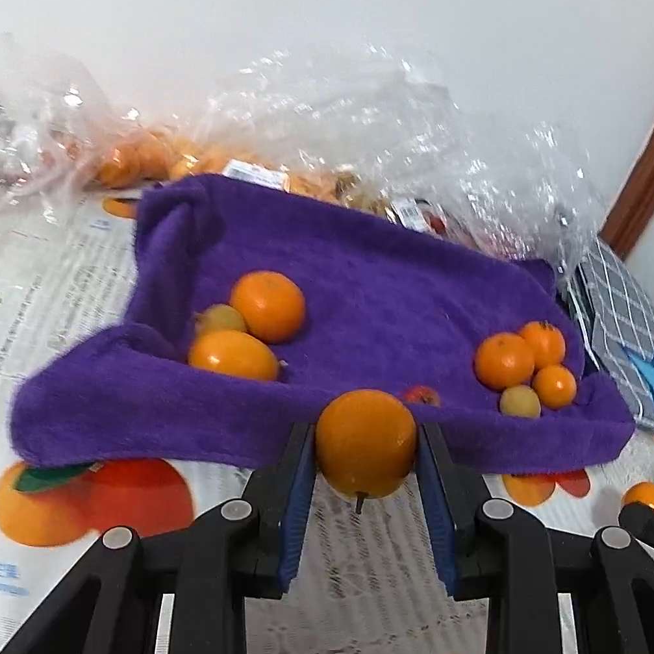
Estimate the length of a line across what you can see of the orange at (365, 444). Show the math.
Physical size ≈ 3.2 cm
Edges: (365, 389), (365, 498)
Apparent size = 498 − 389 = 109 px
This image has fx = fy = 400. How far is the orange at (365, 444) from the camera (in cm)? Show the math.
Depth = focal length × physical size / apparent size = 400 × 3.2 / 109 = 11.7 cm
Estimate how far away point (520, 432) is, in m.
0.194
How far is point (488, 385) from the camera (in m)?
0.256
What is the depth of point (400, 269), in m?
0.344
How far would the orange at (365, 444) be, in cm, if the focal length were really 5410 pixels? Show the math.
Depth = focal length × physical size / apparent size = 5410 × 3.2 / 109 = 158.8 cm
